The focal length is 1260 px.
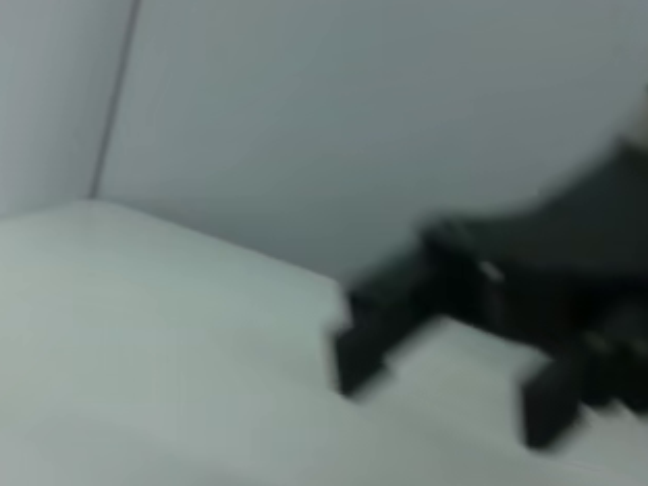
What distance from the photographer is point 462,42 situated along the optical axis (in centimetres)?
87.7

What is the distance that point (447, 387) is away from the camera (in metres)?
0.706

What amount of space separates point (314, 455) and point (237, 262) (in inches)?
11.47

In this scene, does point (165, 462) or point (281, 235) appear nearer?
point (165, 462)

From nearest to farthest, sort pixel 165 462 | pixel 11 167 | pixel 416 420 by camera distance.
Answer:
pixel 165 462, pixel 416 420, pixel 11 167

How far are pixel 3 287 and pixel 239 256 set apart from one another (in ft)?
0.718

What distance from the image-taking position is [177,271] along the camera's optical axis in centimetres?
78.7

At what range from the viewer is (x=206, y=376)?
0.627 meters

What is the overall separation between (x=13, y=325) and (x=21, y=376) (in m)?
0.063

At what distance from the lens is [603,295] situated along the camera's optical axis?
39.0cm

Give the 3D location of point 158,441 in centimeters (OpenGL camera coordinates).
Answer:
(-7.1, -8.6, -53.9)

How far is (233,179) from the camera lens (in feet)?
2.988

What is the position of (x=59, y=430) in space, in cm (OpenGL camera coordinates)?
(-11.1, -7.9, -52.0)

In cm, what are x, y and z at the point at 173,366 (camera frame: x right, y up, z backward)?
(-7.5, -6.2, -62.7)

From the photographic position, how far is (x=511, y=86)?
88.2cm

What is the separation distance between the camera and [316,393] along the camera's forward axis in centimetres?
64.6

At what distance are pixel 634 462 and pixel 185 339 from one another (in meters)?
0.241

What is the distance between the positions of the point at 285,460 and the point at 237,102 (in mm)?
396

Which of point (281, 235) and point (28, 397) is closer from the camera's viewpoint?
point (28, 397)

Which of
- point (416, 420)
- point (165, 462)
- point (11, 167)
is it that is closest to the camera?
point (165, 462)

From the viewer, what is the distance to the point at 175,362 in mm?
635

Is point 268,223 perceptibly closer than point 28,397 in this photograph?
No

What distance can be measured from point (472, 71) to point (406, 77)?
4.4 centimetres
